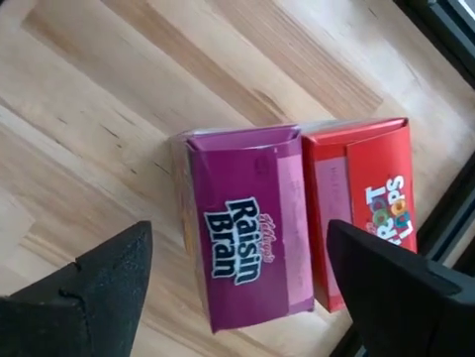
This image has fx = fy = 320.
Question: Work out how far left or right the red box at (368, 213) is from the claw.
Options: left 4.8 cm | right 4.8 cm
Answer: right 4.8 cm

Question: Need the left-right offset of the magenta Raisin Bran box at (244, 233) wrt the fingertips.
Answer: Left 0.1 cm.

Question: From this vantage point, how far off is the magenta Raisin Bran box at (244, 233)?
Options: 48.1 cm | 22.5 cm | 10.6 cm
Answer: 10.6 cm

